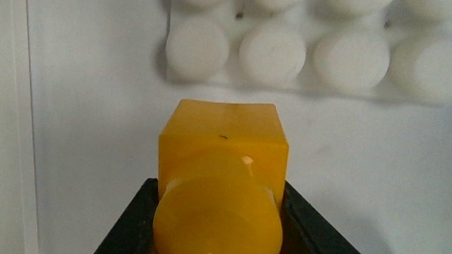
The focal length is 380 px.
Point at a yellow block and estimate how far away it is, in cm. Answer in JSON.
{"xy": [223, 151], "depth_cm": 8.9}
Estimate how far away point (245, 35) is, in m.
0.159
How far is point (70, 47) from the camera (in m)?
0.210
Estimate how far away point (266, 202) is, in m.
0.078
